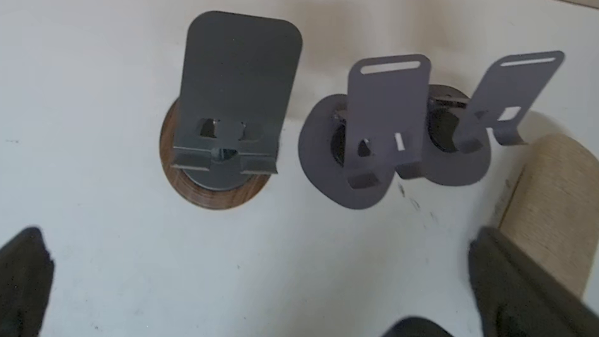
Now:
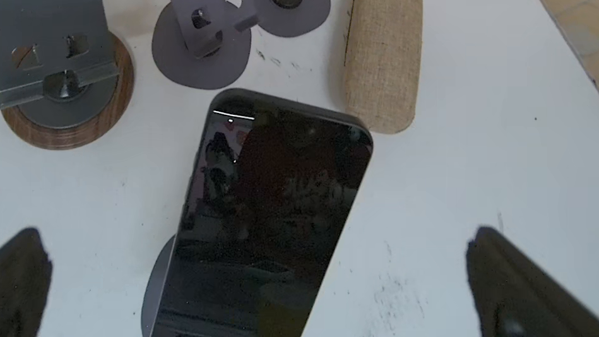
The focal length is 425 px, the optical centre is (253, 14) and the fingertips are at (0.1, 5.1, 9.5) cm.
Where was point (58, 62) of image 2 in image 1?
[230, 141]
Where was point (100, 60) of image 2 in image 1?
[262, 151]
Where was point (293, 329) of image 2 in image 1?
out of view
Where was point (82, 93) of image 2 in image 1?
[233, 167]
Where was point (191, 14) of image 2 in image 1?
[359, 142]
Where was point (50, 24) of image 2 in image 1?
[238, 110]
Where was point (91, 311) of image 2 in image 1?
out of view
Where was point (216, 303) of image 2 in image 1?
out of view
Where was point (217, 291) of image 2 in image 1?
out of view
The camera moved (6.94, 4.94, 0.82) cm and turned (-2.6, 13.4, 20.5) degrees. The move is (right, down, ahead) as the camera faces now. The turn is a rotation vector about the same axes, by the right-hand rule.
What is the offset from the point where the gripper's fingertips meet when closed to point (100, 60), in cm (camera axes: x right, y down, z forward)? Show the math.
Match in image 1: (262, 151)
Lens distortion: small
With the camera's turn undone = (262, 151) rotated by (2.6, -13.4, -20.5) degrees = (208, 137)
Parallax in x = 208 - 100 = 108 px
Pixels from centre = 208 - 253 = -45 px
Depth = (focal length * move right - pixels from centre * move ahead) / parallax = (425 * 6.94 - (-45) * 0.82) / 108 = (2949.5 - (-36.9)) / 108 = 2986.4 / 108 = 27.7 cm
Right of the camera = (x - centre x) * depth / focal length = (100 - 253) * 27.7 / 425 = -10.0 cm
Down from the camera = (y - centre y) * depth / focal length = (60 - 14) * 27.7 / 425 = 3.0 cm
Offset = (right, down, depth) - fingertips = (-10.0, 3.0, 27.7) - (0.1, 5.1, 9.5) = (-10.1, -2.1, 18.2) cm
If I closed now, would that point be between the fingertips? no
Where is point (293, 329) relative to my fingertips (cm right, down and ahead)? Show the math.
Match in image 1: out of view, so can't triangulate
Depth by eye: about 20.8 cm
Right of the camera: about 2.0 cm
Down from the camera: about 14.4 cm
Offset = (right, down, depth) - fingertips = (2.0, 14.4, 20.8) - (0.1, 5.1, 9.5) = (1.9, 9.3, 11.3) cm
If I closed now, would that point be between the fingertips? no
